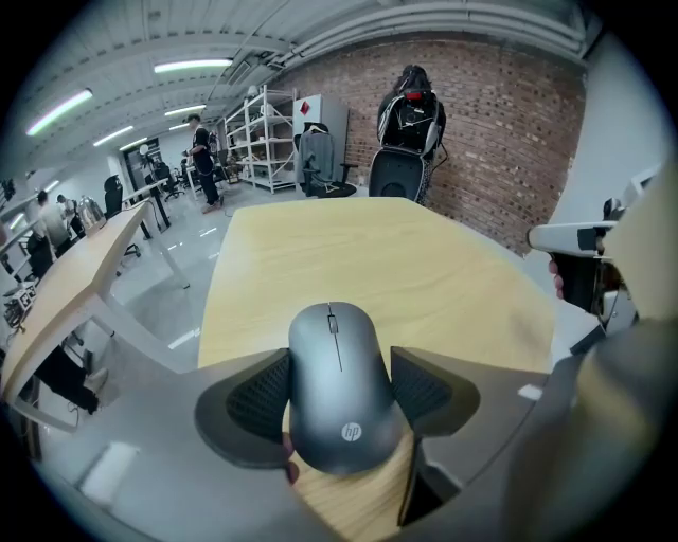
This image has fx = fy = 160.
farther from camera: the spot at (285, 172) or the grey mouse at (340, 414)? Answer: The spot at (285, 172).
Say the depth of the spot at (334, 405). I need it in mm. Answer: Depth: 61 mm.
How far is the spot at (201, 302) from me, looking through this camera, in mm? Answer: I'd say 966 mm.
Please estimate how far the spot at (416, 220) lies from the grey mouse at (340, 414). I need it in mm. Answer: Roughly 445 mm.
I'm wondering how far the spot at (204, 355) is from the spot at (334, 405). I need it in mm. Answer: Around 135 mm, point to point.
Looking at this photo, what's the depth of the spot at (339, 344), in mm? Answer: I'd say 84 mm.
What's the depth to the spot at (416, 220), in mm? Answer: Depth: 397 mm.
